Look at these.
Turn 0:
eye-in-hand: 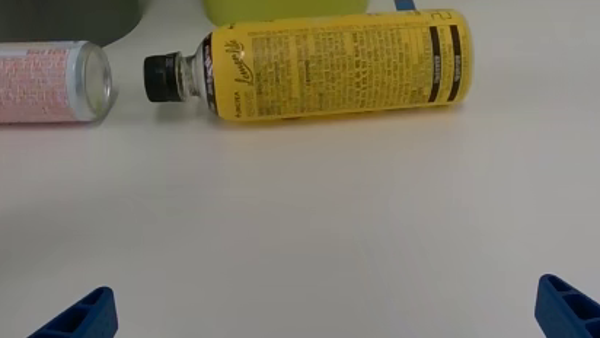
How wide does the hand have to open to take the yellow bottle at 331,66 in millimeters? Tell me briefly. Somewhere near 63 mm.
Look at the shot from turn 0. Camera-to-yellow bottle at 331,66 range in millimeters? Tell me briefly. Looks like 346 mm.
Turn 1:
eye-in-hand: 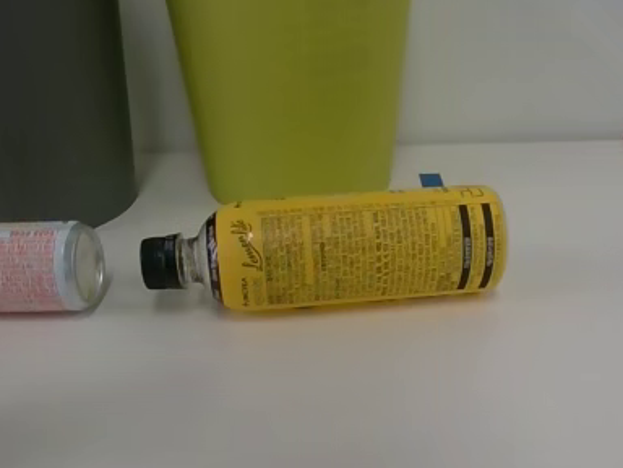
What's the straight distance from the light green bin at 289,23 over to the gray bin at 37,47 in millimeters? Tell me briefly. Around 159 mm.
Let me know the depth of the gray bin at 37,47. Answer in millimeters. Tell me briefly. Looks like 396 mm.
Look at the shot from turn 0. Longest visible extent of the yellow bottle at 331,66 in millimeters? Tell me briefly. Probably 203 mm.
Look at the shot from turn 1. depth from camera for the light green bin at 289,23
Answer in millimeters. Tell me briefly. Close to 410 mm.
